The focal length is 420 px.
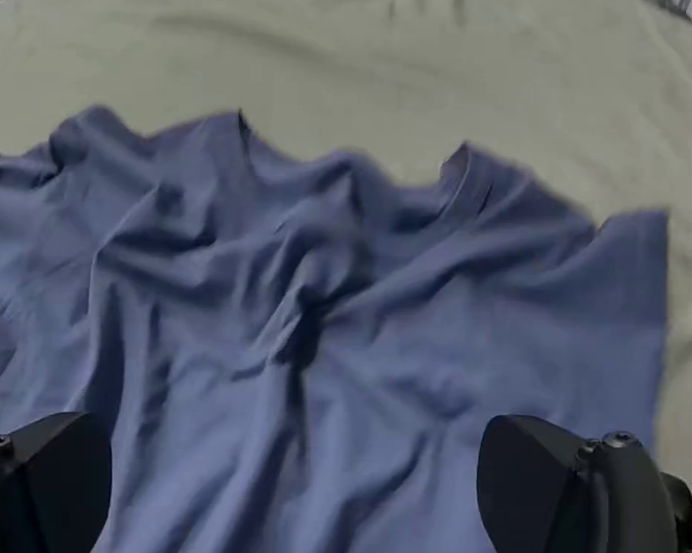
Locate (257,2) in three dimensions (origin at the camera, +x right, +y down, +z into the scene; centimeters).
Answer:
(-10.2, -33.3, 42.9)

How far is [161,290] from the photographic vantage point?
19.7 cm

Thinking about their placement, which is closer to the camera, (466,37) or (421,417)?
(421,417)

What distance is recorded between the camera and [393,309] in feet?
0.695

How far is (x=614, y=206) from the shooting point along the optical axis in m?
0.299

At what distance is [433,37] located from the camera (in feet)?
1.361

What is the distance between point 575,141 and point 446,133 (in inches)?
5.19

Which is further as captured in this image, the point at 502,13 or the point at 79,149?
the point at 502,13

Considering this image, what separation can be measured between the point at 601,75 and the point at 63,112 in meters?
0.603

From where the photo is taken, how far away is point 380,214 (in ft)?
0.770

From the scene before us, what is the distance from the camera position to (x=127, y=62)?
34.5 cm

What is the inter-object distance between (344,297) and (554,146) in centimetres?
25.1

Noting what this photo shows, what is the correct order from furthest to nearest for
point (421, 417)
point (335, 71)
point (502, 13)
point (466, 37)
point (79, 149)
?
point (502, 13), point (466, 37), point (335, 71), point (79, 149), point (421, 417)

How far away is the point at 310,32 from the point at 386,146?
0.196 meters

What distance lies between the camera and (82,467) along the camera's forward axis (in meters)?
0.076

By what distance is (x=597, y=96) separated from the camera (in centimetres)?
39.1

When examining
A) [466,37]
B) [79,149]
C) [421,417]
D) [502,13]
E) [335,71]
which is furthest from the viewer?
[502,13]

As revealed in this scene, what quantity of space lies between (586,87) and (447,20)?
0.614ft

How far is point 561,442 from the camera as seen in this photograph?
0.078m

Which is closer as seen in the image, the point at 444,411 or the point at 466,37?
the point at 444,411

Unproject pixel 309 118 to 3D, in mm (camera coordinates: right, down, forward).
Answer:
(-27, -124, 313)

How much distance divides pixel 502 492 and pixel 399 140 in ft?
0.883

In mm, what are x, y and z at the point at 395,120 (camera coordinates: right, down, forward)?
(42, -125, 322)
